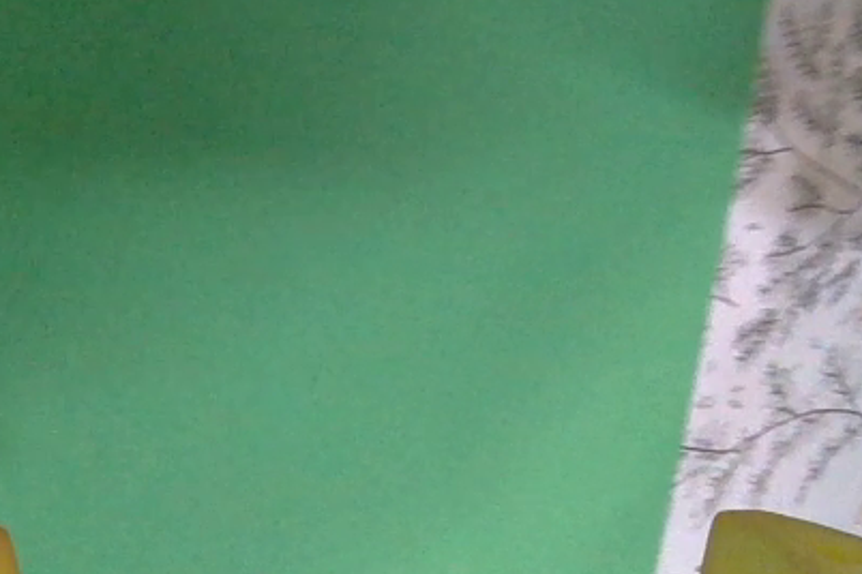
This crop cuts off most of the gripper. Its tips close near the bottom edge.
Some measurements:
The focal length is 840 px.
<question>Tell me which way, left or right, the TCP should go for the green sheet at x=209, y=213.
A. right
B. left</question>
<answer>B</answer>
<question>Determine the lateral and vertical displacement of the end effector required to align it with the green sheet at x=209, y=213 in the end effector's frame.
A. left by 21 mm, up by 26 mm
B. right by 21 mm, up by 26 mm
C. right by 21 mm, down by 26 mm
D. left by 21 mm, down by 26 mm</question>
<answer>A</answer>
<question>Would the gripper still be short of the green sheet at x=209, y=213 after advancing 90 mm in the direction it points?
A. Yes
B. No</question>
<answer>B</answer>
